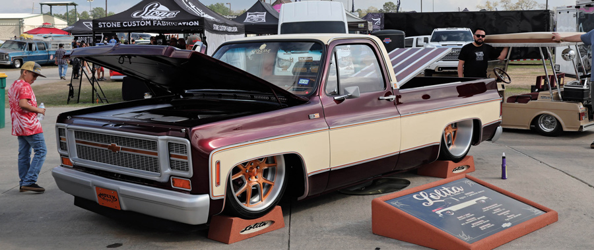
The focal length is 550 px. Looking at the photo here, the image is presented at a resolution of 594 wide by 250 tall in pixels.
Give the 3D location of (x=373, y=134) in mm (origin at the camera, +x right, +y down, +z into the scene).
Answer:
(787, 101, 5660)

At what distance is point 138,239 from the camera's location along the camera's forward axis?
4.85m

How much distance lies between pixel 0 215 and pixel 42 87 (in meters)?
17.9

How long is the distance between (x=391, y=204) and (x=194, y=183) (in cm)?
171

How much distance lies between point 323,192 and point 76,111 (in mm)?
2487

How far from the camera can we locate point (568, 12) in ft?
56.4

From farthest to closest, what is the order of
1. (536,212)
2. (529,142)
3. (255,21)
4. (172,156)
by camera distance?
(255,21)
(529,142)
(536,212)
(172,156)

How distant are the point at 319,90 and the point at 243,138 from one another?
3.63 feet

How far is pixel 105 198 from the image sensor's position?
4.66 metres

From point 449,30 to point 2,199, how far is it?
69.1ft

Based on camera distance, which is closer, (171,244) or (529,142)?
(171,244)

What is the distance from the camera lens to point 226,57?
6074 mm

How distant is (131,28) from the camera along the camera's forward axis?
15797 mm

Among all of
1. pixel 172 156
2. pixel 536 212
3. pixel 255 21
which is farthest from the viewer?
pixel 255 21

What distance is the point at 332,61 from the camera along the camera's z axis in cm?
547

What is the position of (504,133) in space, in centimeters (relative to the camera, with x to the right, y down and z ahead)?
(403, 17, 1072)

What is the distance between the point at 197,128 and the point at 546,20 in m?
29.4

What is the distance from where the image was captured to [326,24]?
54.9ft

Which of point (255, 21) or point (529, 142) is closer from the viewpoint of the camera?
point (529, 142)

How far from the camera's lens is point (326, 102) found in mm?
5262

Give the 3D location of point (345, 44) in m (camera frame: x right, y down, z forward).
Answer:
(0.50, -0.83, 5.70)

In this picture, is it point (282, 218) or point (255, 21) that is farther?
point (255, 21)

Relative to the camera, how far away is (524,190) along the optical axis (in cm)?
636
